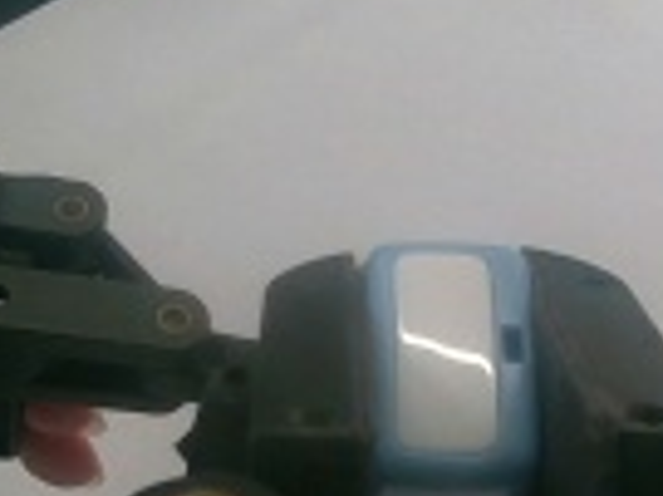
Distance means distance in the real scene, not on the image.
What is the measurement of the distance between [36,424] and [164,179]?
219mm

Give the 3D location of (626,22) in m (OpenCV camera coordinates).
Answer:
(0.106, -0.081, 0.386)

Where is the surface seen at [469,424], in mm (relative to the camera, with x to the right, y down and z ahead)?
(11, 14, 85)

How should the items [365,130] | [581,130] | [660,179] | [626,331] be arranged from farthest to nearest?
[365,130], [581,130], [660,179], [626,331]

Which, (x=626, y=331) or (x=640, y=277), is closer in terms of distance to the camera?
(x=626, y=331)

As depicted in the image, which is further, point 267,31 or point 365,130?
point 267,31

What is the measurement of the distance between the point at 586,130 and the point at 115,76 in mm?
204

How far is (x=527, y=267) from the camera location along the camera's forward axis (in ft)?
0.311

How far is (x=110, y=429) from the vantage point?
0.279 m

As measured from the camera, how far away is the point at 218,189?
361 mm

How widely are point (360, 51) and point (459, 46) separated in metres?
0.039

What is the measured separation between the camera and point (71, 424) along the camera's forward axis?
16.1cm

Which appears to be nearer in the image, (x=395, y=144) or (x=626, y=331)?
(x=626, y=331)

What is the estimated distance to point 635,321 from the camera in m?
0.088

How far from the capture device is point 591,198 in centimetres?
30.9

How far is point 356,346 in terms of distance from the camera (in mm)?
85

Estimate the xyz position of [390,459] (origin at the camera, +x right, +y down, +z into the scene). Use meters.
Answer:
(0.005, 0.017, 0.084)

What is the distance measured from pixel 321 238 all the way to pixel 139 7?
0.710 ft

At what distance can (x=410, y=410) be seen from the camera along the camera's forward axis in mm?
86

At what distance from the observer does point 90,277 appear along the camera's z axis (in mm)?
152

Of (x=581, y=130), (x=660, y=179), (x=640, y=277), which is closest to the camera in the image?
(x=640, y=277)

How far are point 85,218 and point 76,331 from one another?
18mm
